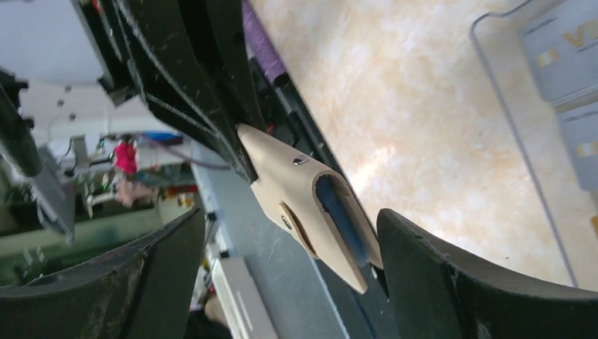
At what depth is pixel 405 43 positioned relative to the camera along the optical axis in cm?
33.3

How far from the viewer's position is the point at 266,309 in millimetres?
731

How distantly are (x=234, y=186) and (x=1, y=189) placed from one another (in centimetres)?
542.1

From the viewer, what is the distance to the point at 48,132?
1.280 feet

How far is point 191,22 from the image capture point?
0.163 m

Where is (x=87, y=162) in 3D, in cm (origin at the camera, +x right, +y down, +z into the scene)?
(-56.1, -1.9, 88.3)

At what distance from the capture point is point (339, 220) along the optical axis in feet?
0.459

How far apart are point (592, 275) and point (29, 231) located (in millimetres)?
5974

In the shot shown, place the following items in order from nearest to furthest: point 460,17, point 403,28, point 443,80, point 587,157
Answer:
1. point 587,157
2. point 460,17
3. point 443,80
4. point 403,28

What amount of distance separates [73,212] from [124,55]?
0.826 metres

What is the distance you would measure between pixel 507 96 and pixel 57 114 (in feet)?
1.528

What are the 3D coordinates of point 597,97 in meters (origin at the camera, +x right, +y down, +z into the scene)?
(0.186, -0.045, 0.205)

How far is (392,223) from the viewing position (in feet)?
0.426

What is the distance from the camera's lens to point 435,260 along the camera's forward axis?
0.294ft

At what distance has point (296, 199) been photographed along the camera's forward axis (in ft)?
0.502

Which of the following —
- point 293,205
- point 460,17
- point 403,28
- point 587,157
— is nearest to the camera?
point 293,205

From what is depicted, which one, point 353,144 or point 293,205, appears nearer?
point 293,205

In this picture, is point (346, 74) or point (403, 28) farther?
point (346, 74)

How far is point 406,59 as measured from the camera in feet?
1.098

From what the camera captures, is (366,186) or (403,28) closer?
(403,28)

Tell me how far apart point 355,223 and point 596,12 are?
200mm

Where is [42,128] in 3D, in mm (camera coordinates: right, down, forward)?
(-296, -47, 383)

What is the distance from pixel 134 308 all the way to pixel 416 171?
31.1cm
